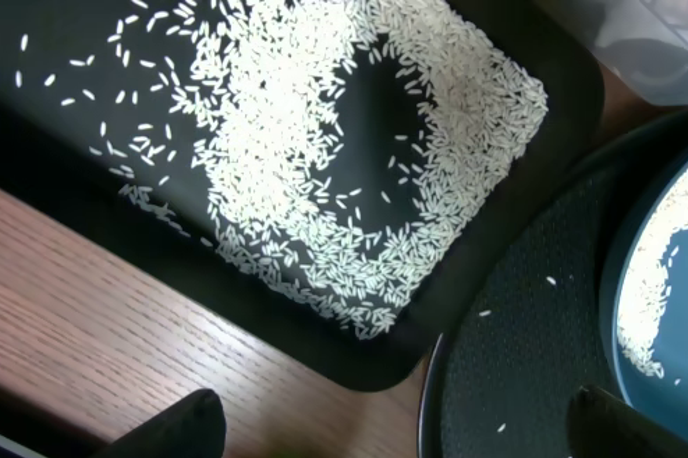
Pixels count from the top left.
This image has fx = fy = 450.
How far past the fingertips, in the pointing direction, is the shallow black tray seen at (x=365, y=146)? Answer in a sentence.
To be level with the shallow black tray seen at (x=365, y=146), the gripper must still advance 16.3 cm.
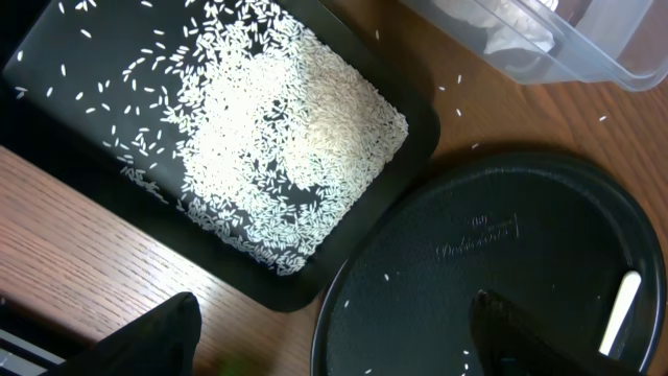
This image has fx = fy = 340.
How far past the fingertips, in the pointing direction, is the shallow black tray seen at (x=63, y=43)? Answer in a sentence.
To be level with the shallow black tray seen at (x=63, y=43), the gripper must still advance 17.3 cm.
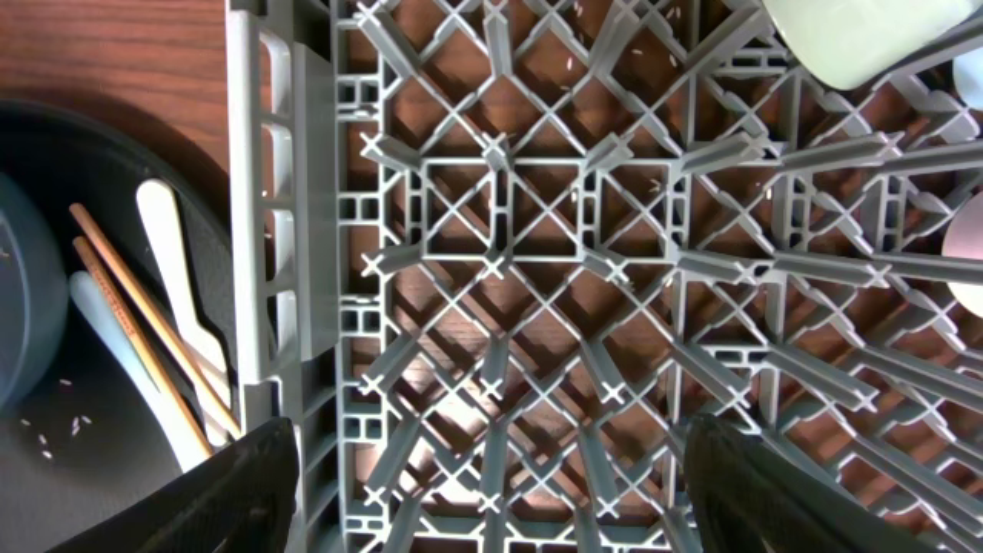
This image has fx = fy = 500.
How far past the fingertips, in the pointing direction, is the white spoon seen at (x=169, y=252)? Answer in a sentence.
To be level with the white spoon seen at (x=169, y=252), the gripper must still advance 21.1 cm.
